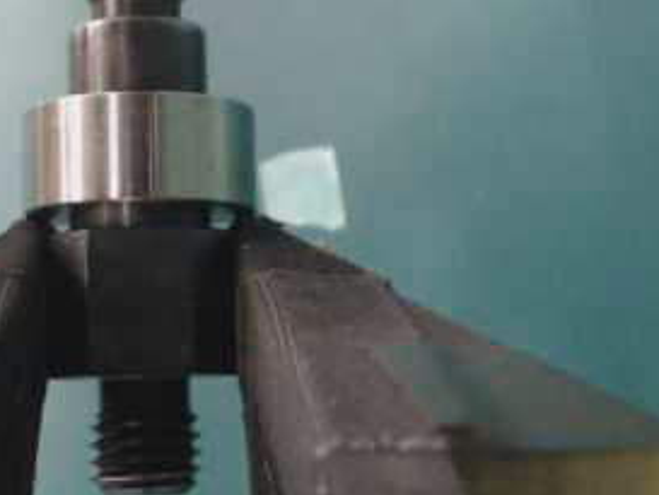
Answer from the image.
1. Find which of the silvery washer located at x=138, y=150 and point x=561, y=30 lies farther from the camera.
point x=561, y=30
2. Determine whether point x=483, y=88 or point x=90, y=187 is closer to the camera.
point x=90, y=187
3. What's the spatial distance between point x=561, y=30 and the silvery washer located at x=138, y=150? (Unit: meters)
roughly 0.115 meters
